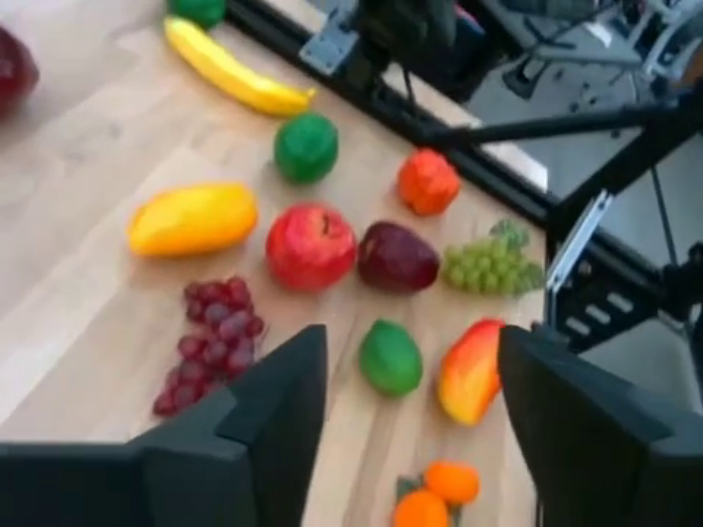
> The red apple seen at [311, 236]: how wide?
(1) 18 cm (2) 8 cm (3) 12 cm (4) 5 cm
2
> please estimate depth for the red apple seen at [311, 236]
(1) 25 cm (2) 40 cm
2
